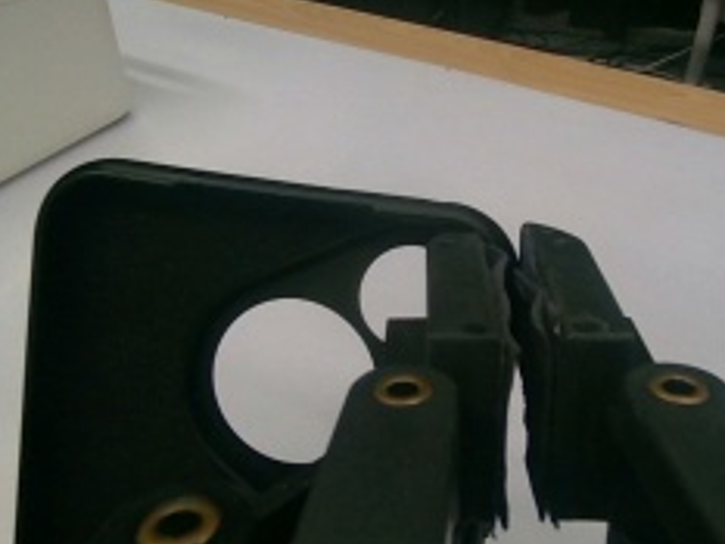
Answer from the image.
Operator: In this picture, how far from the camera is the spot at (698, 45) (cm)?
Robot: 150
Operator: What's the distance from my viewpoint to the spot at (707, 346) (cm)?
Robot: 27
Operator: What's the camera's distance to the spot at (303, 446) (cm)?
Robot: 25
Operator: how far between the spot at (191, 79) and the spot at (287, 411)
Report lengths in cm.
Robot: 29
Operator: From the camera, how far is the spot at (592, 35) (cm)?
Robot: 201
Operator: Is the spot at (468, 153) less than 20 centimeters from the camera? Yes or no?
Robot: No
